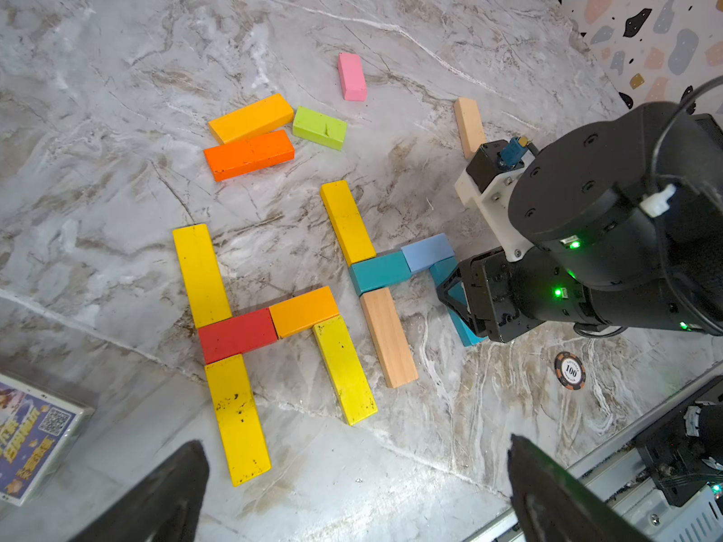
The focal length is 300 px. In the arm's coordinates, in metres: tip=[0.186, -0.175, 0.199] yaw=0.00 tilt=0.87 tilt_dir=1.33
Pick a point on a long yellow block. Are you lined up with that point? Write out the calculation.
Long yellow block: at (248, 460)
Going straight down, the gripper lands at: (298, 424)
Error right in the image: about -0.038 m
Error up in the image: about -0.022 m
Image right, in the arm's axes = (cos(yaw), sin(yaw)) = (cos(0.00), sin(0.00)) = (1.000, 0.000)
Image up, in the arm's axes = (-sin(yaw), cos(yaw)) = (0.000, 1.000)
Move = error right * image right + error up * image up = -0.038 * (1.000, 0.000) + (-0.022) * (0.000, 1.000) = (-0.038, -0.022) m
Goal = tip + move = (0.186, -0.175) + (-0.038, -0.022) = (0.148, -0.197) m
Length of the move = sqrt((-0.038)^2 + (-0.022)^2) = 0.044 m
Lined up (within 0.02 m)? 0.044 >= 0.02, so no
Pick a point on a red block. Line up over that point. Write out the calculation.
Red block: at (236, 335)
Going straight down, the gripper lands at: (298, 424)
Error right in the image: about -0.058 m
Error up in the image: about 0.067 m
Image right, in the arm's axes = (cos(yaw), sin(yaw)) = (cos(0.00), sin(0.00)) = (1.000, 0.000)
Image up, in the arm's axes = (-sin(yaw), cos(yaw)) = (0.000, 1.000)
Move = error right * image right + error up * image up = -0.058 * (1.000, 0.000) + 0.067 * (0.000, 1.000) = (-0.058, 0.067) m
Goal = tip + move = (0.186, -0.175) + (-0.058, 0.067) = (0.128, -0.108) m
Length of the move = sqrt((-0.058)^2 + 0.067^2) = 0.089 m
Lined up already (within 0.02 m)? 0.089 >= 0.02, so no
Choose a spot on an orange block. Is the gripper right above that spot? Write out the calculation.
Orange block: at (242, 156)
Going straight down, the gripper lands at: (298, 424)
Error right in the image: about -0.074 m
Error up in the image: about 0.243 m
Image right, in the arm's axes = (cos(yaw), sin(yaw)) = (cos(0.00), sin(0.00)) = (1.000, 0.000)
Image up, in the arm's axes = (-sin(yaw), cos(yaw)) = (0.000, 1.000)
Move = error right * image right + error up * image up = -0.074 * (1.000, 0.000) + 0.243 * (0.000, 1.000) = (-0.074, 0.243) m
Goal = tip + move = (0.186, -0.175) + (-0.074, 0.243) = (0.112, 0.068) m
Length of the move = sqrt((-0.074)^2 + 0.243^2) = 0.254 m
Lined up (within 0.02 m)? 0.254 >= 0.02, so no
